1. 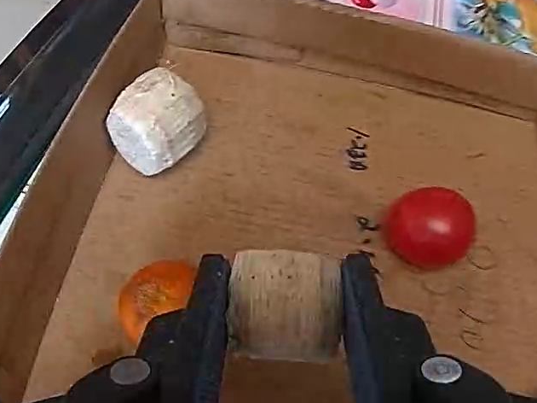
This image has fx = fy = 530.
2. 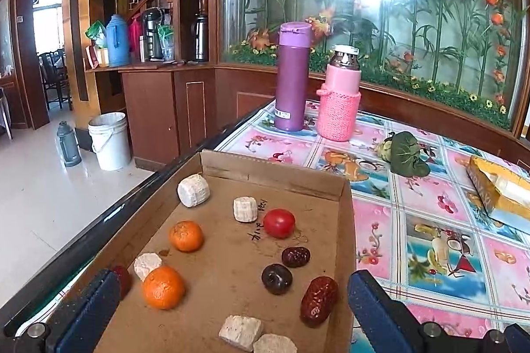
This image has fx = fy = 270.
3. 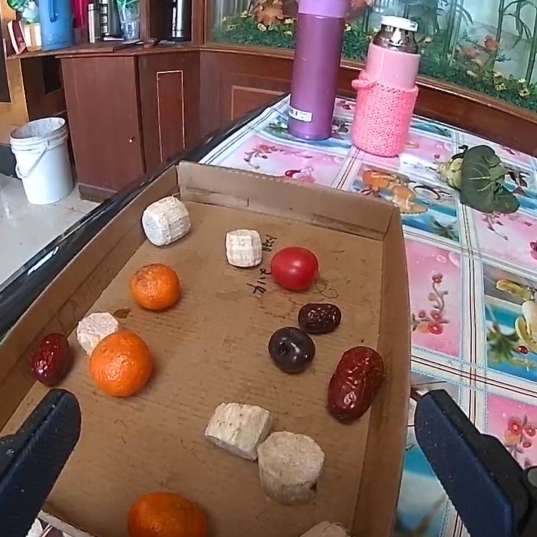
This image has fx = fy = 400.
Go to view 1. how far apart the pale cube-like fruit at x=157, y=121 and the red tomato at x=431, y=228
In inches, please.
4.1 inches.
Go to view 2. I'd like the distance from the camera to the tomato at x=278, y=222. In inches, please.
10.6 inches.
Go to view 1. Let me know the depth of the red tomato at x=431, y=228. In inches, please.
6.9 inches.
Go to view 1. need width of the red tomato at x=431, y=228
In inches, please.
1.4 inches.
